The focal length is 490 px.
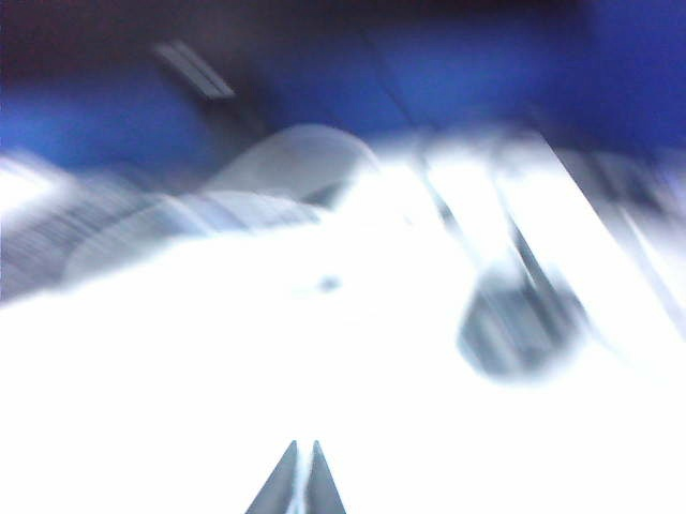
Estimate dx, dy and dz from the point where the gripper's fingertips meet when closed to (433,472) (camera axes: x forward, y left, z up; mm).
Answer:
(116, -45, -57)

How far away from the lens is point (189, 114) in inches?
18.65

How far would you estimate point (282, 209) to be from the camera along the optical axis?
44.5cm

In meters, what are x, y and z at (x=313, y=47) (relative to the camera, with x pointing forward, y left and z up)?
(0.405, 0.030, 0.172)

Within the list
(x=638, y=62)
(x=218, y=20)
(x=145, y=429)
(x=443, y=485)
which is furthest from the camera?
(x=638, y=62)

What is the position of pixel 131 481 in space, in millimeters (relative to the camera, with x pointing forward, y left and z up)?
(231, 103, -107)

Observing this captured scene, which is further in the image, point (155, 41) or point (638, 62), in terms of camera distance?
point (638, 62)

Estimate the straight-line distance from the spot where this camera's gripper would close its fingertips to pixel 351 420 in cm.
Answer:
15.2

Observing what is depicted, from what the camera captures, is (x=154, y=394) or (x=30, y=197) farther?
(x=30, y=197)

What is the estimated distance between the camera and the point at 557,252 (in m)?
0.334

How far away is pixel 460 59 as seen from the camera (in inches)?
17.61

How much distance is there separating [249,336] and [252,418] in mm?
64

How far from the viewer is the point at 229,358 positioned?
293mm

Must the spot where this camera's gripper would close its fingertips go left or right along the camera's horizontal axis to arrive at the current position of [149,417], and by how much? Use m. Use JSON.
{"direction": "left", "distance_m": 0.099}

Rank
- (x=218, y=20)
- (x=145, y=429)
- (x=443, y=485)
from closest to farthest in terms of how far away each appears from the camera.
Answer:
(x=443, y=485) → (x=145, y=429) → (x=218, y=20)

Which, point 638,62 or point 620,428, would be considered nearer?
point 620,428

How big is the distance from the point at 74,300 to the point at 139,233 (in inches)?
3.11

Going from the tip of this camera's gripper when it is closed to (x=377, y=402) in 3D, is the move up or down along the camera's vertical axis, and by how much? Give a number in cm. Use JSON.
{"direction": "down", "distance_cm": 3.7}

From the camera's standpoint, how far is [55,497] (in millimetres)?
231

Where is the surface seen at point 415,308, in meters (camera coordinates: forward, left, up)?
(0.283, -0.038, -0.031)

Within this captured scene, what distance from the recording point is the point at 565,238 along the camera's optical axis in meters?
0.349

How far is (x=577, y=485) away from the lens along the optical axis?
19.7cm

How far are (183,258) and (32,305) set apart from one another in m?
0.117

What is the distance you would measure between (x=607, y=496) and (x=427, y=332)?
110mm

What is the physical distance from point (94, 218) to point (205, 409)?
0.866 ft

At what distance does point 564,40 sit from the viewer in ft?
1.432

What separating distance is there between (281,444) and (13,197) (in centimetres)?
45.6
